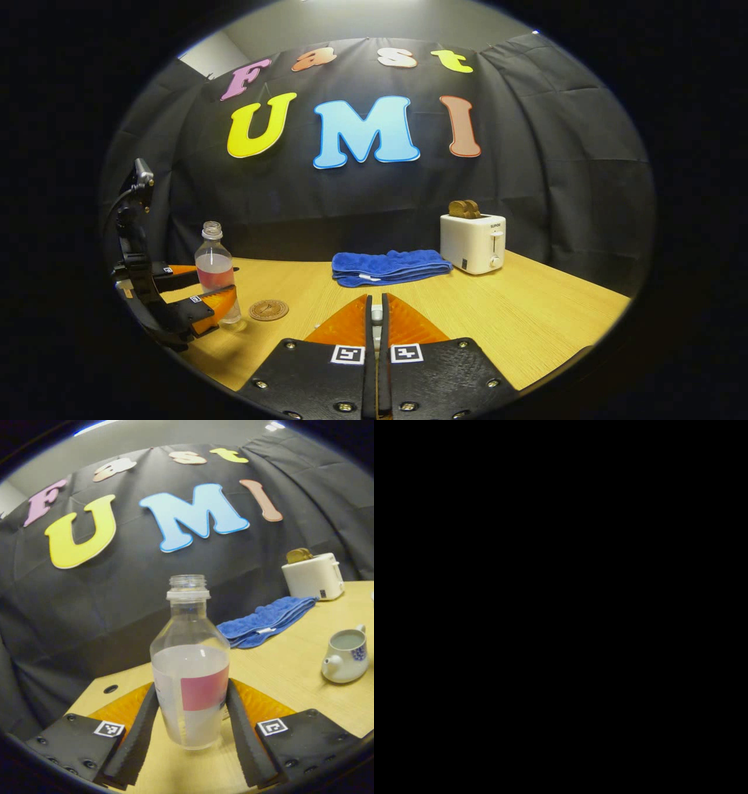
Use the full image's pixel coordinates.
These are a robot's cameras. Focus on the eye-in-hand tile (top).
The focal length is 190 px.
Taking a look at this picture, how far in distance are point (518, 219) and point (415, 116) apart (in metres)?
0.62

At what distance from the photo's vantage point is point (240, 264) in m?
0.59

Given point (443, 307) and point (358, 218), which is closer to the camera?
point (443, 307)

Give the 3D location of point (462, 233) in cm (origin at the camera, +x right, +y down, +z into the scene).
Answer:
(23.9, 5.7, 47.0)

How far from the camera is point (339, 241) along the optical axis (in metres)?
0.65

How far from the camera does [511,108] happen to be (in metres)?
0.55

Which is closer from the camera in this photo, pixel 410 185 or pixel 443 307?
pixel 443 307

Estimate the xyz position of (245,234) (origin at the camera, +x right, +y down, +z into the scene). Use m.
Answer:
(-0.531, 0.092, 0.642)

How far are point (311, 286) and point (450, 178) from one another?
24.28 inches

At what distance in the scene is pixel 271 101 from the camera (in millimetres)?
557

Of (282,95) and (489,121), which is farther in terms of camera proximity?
(489,121)

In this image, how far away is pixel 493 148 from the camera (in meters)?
0.65

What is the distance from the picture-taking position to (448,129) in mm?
636

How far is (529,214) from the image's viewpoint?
55.7 cm

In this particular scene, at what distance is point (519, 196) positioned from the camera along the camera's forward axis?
1.923ft

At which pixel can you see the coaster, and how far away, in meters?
(269, 309), 0.296 meters

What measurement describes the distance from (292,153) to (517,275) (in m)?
0.84

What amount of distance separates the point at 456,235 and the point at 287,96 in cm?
87.2
